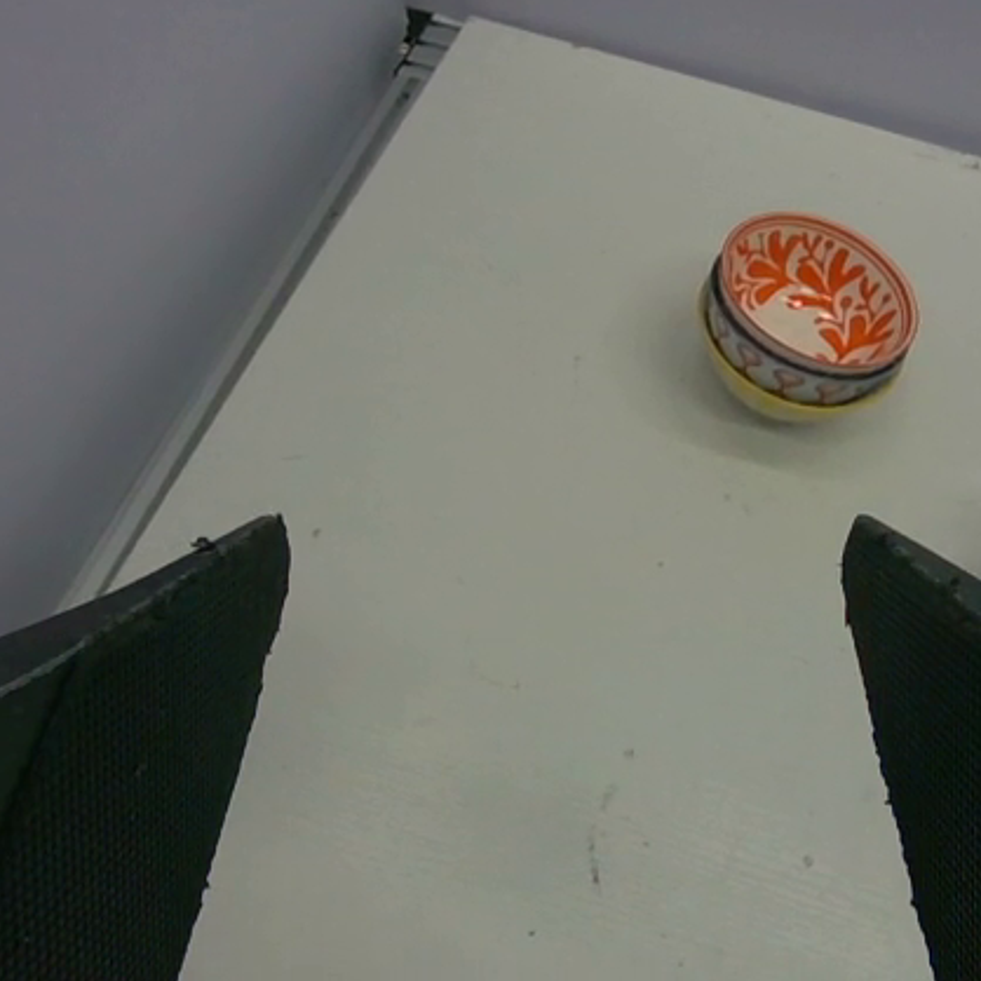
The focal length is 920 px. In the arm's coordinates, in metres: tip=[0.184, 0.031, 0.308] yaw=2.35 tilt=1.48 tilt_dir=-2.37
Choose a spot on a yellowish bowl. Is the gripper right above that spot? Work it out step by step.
Yellowish bowl: at (789, 411)
Going straight down, the gripper lands at: (501, 904)
Gap right in the image: about 0.141 m
Gap up in the image: about 0.238 m
Image right, in the arm's axes = (cos(yaw), sin(yaw)) = (cos(2.35), sin(2.35)) = (-0.703, 0.711)
Image up, in the arm's axes = (-sin(yaw), cos(yaw)) = (-0.711, -0.703)
Move = gap right * image right + gap up * image up = 0.141 * (-0.703, 0.711) + 0.238 * (-0.711, -0.703) = (-0.268, -0.067) m
Goal = tip + move = (0.184, 0.031) + (-0.268, -0.067) = (-0.084, -0.036) m
Distance to move = sqrt((-0.268)^2 + (-0.067)^2) = 0.276 m
Lined up (within 0.02 m)? 0.276 >= 0.02, so no
